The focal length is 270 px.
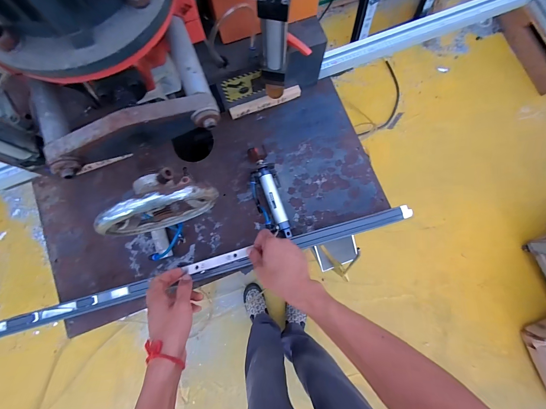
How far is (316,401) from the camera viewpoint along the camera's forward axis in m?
0.732

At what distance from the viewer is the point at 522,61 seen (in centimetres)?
155.1

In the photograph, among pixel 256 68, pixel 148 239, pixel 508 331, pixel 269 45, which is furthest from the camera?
pixel 508 331

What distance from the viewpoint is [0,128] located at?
419 millimetres

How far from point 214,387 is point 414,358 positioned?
4.300 feet

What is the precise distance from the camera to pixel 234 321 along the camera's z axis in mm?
1321

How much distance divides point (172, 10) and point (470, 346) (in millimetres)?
1880

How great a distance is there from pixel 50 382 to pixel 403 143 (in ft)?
7.189

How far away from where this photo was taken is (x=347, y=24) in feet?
5.109

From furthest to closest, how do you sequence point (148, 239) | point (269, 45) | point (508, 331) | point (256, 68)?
point (508, 331)
point (148, 239)
point (256, 68)
point (269, 45)

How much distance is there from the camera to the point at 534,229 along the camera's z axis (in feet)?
4.623

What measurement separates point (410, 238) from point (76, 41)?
1563 mm

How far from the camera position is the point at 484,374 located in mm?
1394

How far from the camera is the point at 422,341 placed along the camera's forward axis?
1.427m

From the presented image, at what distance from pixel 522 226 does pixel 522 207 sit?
0.109 m

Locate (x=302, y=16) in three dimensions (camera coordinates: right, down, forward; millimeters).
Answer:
(60, -385, 535)

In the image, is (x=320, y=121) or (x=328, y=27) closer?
(x=320, y=121)

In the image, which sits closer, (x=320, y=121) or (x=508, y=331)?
(x=320, y=121)

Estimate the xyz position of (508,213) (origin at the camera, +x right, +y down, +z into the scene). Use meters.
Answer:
(1.275, 0.048, 1.412)

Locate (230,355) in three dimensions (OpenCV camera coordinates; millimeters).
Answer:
(-204, 734, 1316)

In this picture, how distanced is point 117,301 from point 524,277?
183.0 cm

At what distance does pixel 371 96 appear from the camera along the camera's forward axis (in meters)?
1.597

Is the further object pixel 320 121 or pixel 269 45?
pixel 320 121
